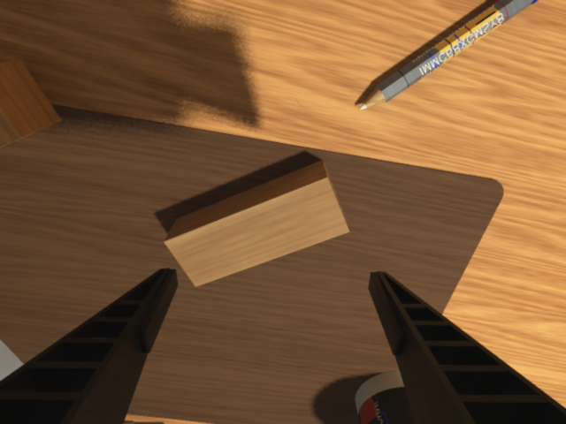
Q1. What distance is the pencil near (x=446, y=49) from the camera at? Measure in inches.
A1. I'd estimate 6.8 in.

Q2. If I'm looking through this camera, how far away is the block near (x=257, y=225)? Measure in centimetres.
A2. Maybe 19.8 cm.

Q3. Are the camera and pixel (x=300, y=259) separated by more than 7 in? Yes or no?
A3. yes

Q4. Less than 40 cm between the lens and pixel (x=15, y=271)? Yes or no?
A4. yes

